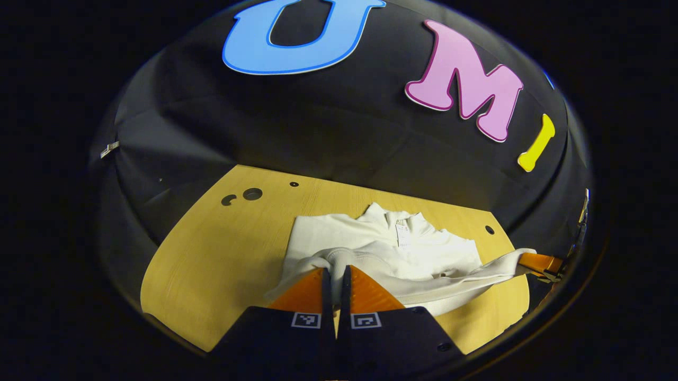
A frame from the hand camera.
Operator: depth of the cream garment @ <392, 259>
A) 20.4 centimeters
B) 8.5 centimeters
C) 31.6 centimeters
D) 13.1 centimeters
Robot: C
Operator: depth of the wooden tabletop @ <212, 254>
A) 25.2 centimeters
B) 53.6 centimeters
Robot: A
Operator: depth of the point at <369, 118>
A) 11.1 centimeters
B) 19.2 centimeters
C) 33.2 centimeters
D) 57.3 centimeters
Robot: C
